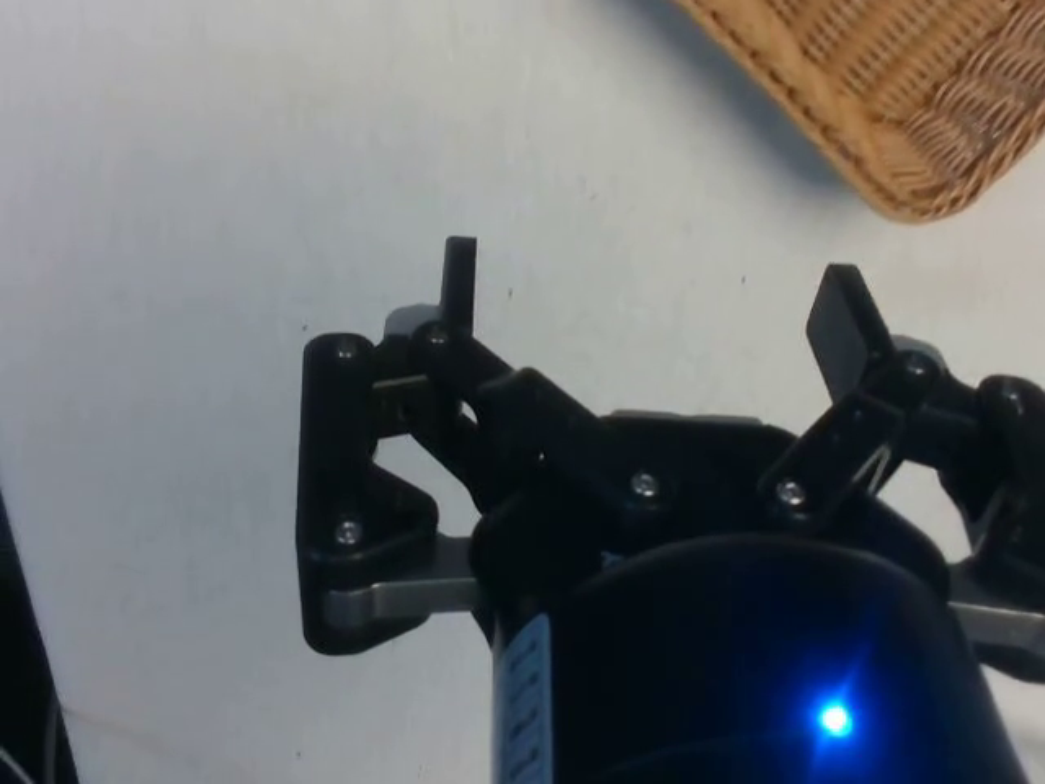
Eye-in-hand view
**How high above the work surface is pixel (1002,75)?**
Its height is 2.3 cm.

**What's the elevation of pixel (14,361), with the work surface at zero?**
It's 0.0 cm up.

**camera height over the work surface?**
The camera is at 49.9 cm.

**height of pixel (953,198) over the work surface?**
It's 6.1 cm up.

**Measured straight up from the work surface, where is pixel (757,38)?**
It's 5.0 cm up.

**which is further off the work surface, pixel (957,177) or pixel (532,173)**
It's pixel (957,177).

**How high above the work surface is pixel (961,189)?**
It's 6.2 cm up.

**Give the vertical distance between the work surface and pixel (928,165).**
It's 3.9 cm up.

